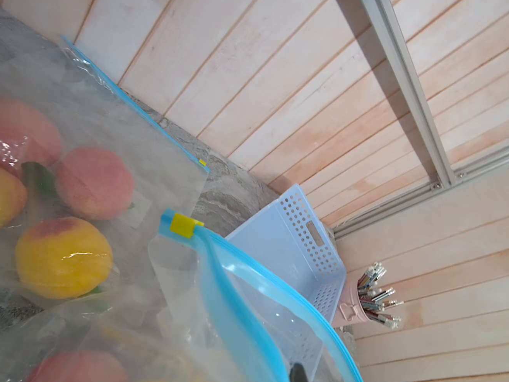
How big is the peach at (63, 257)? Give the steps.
True size ≈ 7.1 cm
Edge pixels: (58, 218), (69, 297)
Size in the image = √((69 − 58)² + (297 − 218)²) = 80 px
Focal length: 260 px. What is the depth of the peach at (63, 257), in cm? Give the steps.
Distance from the camera = focal length × true size / size in the image = 260 × 7.1 / 80 = 23.1 cm
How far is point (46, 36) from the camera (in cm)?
34.0
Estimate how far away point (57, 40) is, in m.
0.345
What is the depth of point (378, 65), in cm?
44.8
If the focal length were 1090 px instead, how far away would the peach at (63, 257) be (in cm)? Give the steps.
Distance from the camera = focal length × true size / size in the image = 1090 × 7.1 / 80 = 96.7 cm
